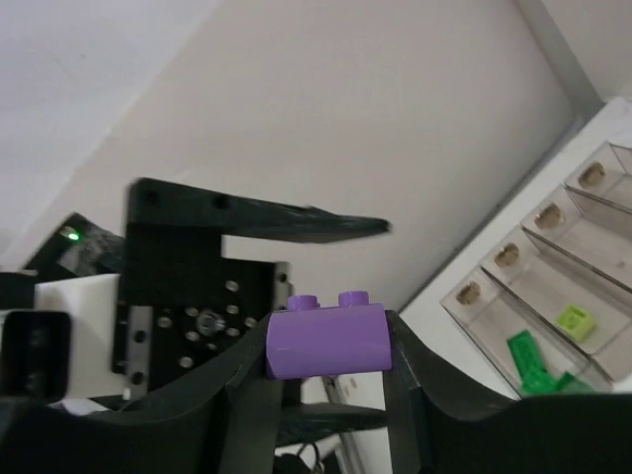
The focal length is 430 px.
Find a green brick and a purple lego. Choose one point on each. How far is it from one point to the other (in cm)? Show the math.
Green brick: at (573, 321), depth: about 50.0 cm
Purple lego: at (312, 341), depth: about 11.4 cm
Offset across the image: about 27.5 cm
Depth offset = 50.0 - 11.4 = 38.6 cm
Distance = sqrt(offset across the image^2 + depth offset^2) = sqrt(27.5^2 + 38.6^2) = 47.4 cm
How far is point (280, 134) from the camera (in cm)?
69.0
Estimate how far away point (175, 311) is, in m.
0.212
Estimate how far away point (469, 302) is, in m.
0.636
